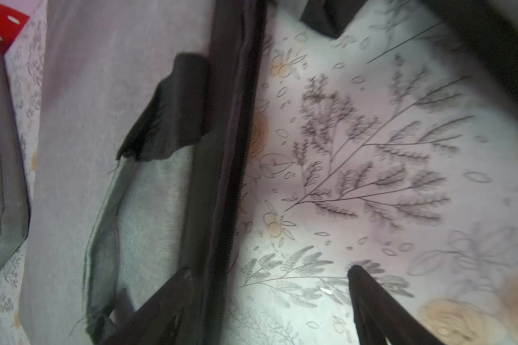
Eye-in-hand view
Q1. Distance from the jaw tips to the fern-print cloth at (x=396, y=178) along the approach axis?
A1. 35 mm in the pointing direction.

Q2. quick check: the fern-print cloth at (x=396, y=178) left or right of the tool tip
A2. Confirmed: right.

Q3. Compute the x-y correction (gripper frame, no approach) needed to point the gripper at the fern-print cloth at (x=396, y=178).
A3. It's 72 mm to the right and 35 mm up in the gripper's frame.

